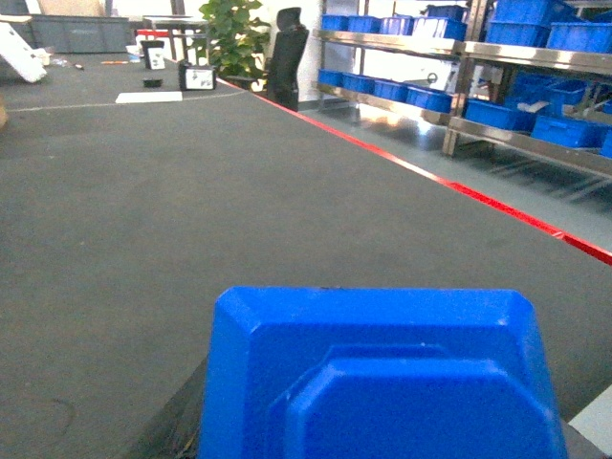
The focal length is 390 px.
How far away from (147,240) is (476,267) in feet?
1.490

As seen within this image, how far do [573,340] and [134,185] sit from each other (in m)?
0.714

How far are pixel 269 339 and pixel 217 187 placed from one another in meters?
0.685

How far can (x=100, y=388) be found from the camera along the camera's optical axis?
33.3 cm

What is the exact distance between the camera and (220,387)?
6.9cm

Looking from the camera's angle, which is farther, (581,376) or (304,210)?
(304,210)

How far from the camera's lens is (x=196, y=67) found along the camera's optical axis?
1461 millimetres

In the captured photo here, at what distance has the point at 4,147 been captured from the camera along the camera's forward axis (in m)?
0.869

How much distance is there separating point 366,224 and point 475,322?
0.548 metres

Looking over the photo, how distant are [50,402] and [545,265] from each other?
58.1 cm

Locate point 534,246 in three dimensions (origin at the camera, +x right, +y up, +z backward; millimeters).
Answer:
(322, -11, -569)

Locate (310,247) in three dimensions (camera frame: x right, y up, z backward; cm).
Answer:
(-0.7, -1.1, -54.4)

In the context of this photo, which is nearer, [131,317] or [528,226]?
[131,317]

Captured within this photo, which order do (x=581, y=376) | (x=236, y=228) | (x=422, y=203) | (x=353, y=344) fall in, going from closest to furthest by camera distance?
(x=353, y=344)
(x=581, y=376)
(x=236, y=228)
(x=422, y=203)

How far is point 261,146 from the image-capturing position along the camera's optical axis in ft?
3.063

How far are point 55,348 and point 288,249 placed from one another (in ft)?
0.939

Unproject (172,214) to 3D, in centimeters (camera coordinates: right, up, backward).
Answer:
(-22.8, 3.9, -61.7)

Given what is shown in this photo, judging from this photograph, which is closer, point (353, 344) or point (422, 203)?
point (353, 344)

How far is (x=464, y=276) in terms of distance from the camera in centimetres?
49.7

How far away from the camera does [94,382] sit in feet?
1.110

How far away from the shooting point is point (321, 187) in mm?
734

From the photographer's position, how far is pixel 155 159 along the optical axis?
842 millimetres

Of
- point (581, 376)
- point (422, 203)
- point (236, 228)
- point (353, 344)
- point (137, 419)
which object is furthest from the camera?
point (422, 203)
